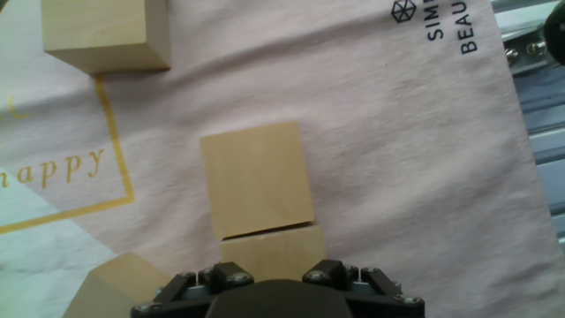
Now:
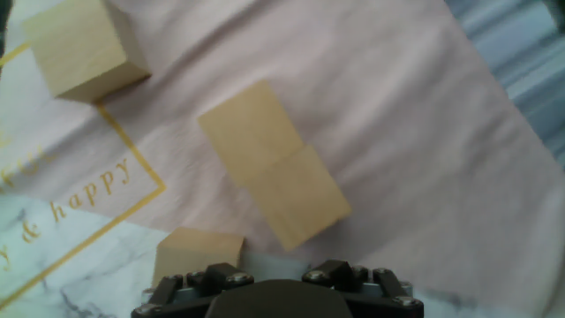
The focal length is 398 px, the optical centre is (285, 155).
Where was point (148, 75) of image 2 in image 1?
[167, 68]
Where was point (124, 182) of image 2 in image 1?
[89, 175]
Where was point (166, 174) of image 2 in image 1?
[141, 184]
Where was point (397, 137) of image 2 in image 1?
[419, 242]
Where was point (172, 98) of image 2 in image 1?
[183, 102]
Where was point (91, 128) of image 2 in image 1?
[79, 101]
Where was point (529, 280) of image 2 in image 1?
out of view
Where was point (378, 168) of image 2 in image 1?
[384, 270]
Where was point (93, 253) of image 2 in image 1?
[19, 244]
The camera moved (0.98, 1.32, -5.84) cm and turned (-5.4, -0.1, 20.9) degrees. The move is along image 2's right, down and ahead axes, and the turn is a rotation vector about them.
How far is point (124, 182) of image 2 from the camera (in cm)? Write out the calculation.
In image 1: (89, 175)
Lens distortion: small
Without the rotation = (89, 175) rotated by (5.4, 0.1, -20.9) degrees = (105, 206)
Parallax in y = 206 - 182 = 24 px
Pixels from centre = 206 - 155 = 51 px
Depth = (focal length · move down - pixels from centre · move ahead) / parallax = (398 · 1.32 - 51 · (-5.84)) / 24 = (525.36 - (-297.84)) / 24 = 823.2 / 24 = 34.3 cm
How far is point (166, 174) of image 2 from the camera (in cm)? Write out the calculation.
In image 1: (141, 184)
Lens distortion: small
Without the rotation = (141, 184) rotated by (5.4, 0.1, -20.9) degrees = (156, 196)
Parallax in y = 196 - 174 = 22 px
Pixels from centre = 196 - 155 = 41 px
Depth = (focal length · move down - pixels from centre · move ahead) / parallax = (398 · 1.32 - 41 · (-5.84)) / 22 = (525.36 - (-239.44)) / 22 = 764.8 / 22 = 34.8 cm
